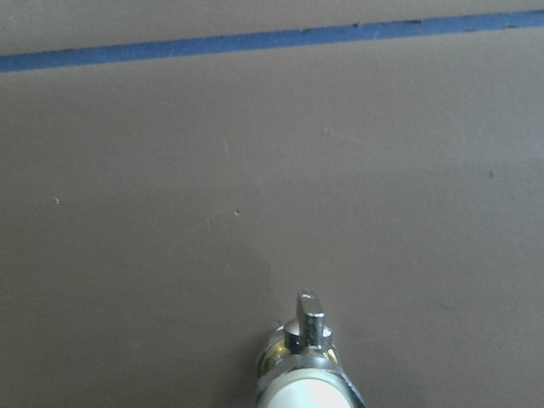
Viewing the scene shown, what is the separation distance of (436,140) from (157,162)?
159mm

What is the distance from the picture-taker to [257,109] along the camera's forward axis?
226mm

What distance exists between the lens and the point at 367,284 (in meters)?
0.222

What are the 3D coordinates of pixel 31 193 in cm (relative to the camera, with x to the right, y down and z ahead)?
(-13.6, -0.7, 22.3)

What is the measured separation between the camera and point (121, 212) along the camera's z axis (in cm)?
22.3

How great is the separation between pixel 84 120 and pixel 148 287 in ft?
0.334

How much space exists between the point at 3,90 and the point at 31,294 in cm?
11.8

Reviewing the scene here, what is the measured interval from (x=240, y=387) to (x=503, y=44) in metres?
0.246

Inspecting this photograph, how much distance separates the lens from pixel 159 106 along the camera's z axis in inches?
8.88

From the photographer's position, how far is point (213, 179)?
0.224 m

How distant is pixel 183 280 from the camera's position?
222mm

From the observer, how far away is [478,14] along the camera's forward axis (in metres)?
0.228

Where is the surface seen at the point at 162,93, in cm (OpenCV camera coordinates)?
(-6.3, -6.5, 22.6)

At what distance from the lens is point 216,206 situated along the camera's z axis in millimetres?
223

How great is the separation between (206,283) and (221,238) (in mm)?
27

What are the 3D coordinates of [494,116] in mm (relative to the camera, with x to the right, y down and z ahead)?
(127, -51, 226)

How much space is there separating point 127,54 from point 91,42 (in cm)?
2.2

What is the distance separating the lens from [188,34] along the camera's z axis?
0.227 m
